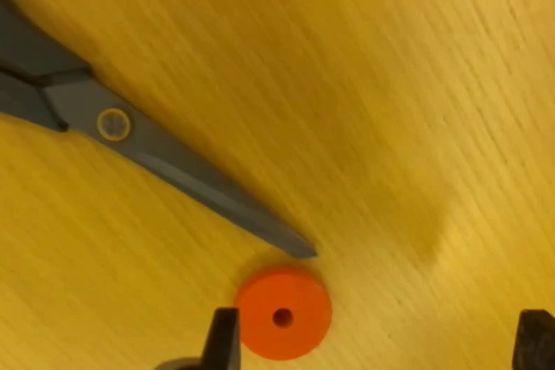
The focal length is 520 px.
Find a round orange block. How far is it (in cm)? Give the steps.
Position in the image: (282, 302)
Endpoints: (276, 266), (292, 358)
Apparent size = sqrt((292 - 276)^2 + (358 - 266)^2) = 93 px
Actual size ≈ 3.7 cm
Depth = focal length * actual size / apparent size = 520 * 3.7 / 93 = 20.7 cm
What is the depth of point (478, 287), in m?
0.200
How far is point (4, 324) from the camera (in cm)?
19.7
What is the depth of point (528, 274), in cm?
19.9
